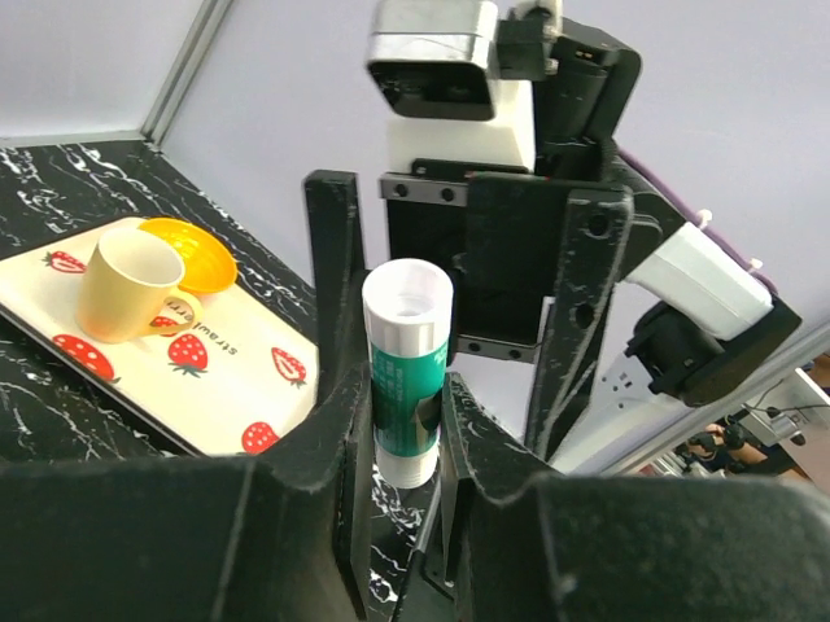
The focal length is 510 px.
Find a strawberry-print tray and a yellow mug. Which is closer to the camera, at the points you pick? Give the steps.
Strawberry-print tray: at (226, 385), depth ≈ 58.9 cm
Yellow mug: at (110, 297), depth ≈ 48.0 cm
Depths: 48.0 < 58.9
Closer: yellow mug
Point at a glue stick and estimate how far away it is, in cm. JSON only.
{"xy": [407, 292], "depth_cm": 11.2}
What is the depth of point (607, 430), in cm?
51.6
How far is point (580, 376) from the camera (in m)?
0.21
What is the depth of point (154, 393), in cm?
52.0
